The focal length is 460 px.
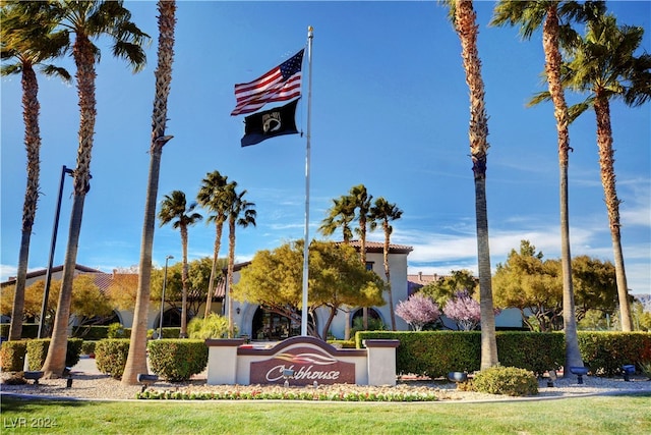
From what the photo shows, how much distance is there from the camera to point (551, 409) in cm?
1012

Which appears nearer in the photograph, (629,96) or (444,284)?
(629,96)

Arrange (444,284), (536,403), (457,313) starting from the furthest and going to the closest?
1. (444,284)
2. (457,313)
3. (536,403)

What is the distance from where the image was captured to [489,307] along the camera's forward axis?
1451 cm

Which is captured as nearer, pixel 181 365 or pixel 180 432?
pixel 180 432

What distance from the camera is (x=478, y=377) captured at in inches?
522

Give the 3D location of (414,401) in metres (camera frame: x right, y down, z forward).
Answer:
(2.22, 4.59, 11.44)

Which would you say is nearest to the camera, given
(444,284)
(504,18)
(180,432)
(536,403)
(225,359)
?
(180,432)

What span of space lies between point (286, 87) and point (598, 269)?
2674cm

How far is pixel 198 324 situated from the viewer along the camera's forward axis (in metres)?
27.5

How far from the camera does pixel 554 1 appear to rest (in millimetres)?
18016

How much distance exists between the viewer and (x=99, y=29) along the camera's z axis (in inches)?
645

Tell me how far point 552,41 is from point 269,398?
1697cm

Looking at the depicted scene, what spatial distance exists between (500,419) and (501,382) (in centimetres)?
365

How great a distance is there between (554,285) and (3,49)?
30443 millimetres

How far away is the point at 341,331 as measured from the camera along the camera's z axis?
122 ft

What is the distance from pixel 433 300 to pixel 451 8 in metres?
24.4

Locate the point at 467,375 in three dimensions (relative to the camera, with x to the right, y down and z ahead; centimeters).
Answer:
(466, 518, 1507)

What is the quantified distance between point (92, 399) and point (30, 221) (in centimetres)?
1111

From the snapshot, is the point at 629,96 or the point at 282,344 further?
the point at 629,96

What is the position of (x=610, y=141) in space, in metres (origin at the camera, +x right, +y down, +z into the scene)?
(12.60, -3.37, 20.27)

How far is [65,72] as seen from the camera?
68.8ft

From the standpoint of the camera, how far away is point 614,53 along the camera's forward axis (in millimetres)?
19266
